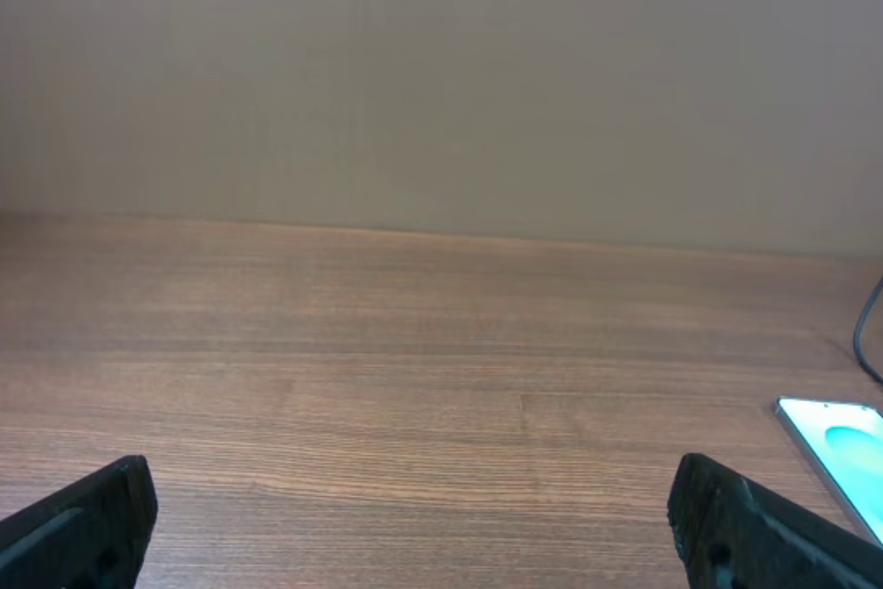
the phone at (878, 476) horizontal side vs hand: Right.
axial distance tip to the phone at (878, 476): 17.4 cm.
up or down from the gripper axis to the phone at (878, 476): Down.
